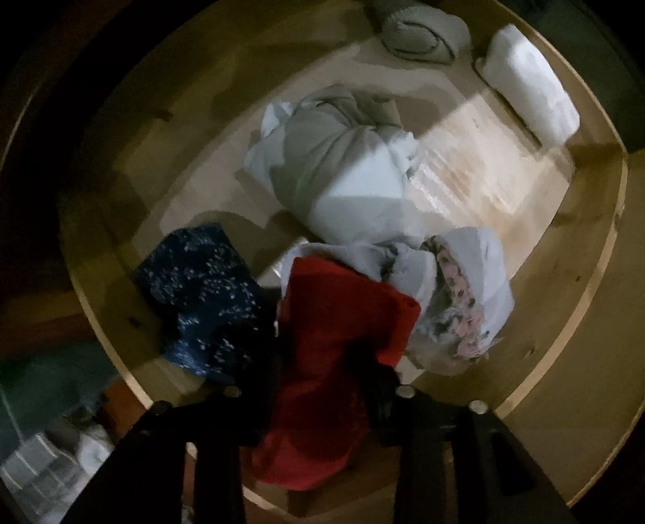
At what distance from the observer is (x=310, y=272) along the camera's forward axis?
0.10m

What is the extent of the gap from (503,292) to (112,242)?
26.1cm

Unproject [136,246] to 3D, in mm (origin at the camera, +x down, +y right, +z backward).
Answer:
(-25, -146, -159)

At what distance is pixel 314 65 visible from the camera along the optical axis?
0.14 meters

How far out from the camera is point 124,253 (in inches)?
5.59

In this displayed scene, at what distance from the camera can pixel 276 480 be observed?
0.10m

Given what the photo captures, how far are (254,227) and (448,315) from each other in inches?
5.01

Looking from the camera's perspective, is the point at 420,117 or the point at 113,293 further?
the point at 420,117

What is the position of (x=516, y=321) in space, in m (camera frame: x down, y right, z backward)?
(0.025, 0.111, -0.105)

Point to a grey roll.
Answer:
(419, 28)

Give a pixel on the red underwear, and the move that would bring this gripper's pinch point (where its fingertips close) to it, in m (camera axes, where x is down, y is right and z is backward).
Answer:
(340,353), offset (-0.001, 0.010, 0.025)

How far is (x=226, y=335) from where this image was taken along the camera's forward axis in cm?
10.8

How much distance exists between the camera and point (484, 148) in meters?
0.14

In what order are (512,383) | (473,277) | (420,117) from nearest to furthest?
(512,383)
(473,277)
(420,117)

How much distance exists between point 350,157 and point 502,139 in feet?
0.45

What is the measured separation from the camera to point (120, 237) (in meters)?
0.15

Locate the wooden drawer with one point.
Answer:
(564,322)

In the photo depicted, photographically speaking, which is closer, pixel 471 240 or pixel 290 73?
pixel 471 240

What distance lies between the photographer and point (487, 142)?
13.4 cm

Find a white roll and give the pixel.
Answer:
(531, 84)

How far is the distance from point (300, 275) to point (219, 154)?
123 millimetres
